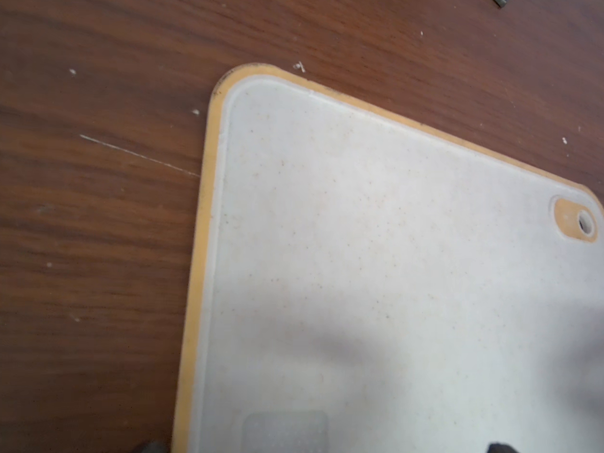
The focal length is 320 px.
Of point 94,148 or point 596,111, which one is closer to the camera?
point 94,148

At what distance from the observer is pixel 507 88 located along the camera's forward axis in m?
0.21

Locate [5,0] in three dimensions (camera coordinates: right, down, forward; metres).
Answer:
(-0.092, -0.065, 0.115)

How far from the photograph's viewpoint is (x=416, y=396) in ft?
0.41

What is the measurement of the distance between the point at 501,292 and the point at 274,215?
12.3 cm

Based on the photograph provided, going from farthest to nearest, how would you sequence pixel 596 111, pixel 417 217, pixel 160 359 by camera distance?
pixel 596 111 > pixel 417 217 > pixel 160 359

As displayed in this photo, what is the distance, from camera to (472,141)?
0.598ft

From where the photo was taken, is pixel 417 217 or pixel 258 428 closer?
pixel 258 428

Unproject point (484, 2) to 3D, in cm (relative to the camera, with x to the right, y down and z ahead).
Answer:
(12.3, -14.0, 22.4)

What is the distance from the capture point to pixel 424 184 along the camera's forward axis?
0.16 m

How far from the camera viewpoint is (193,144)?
0.403 feet

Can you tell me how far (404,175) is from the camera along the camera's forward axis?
0.15 metres

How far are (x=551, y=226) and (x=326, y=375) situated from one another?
0.548 feet

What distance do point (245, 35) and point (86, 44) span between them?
0.186 feet

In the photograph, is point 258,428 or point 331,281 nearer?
point 258,428

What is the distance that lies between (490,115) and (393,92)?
0.07 m

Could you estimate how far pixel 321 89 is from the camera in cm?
14.9

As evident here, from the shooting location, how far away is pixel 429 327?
136mm

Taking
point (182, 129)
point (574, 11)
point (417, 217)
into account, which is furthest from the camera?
point (574, 11)

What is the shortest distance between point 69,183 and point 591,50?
0.38 metres

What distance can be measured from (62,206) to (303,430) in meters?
0.10

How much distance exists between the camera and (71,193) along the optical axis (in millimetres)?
105

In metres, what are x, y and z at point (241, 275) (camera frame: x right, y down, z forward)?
(-0.021, 0.017, 0.114)
